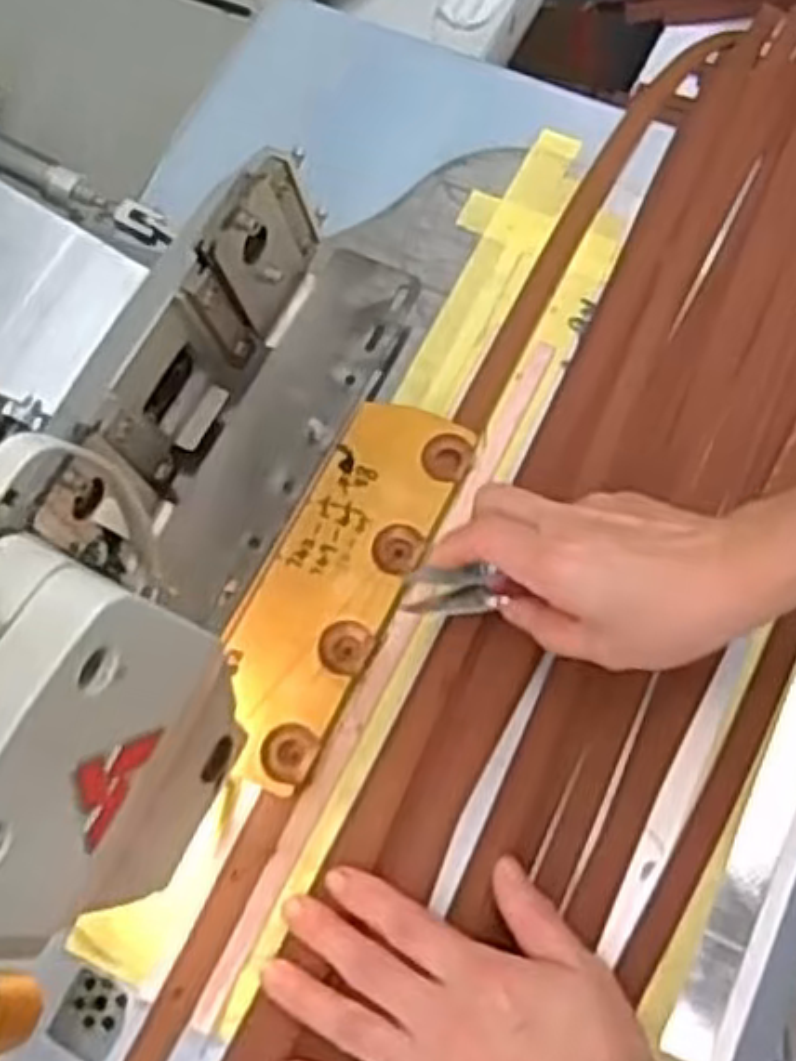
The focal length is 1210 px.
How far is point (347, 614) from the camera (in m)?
0.55
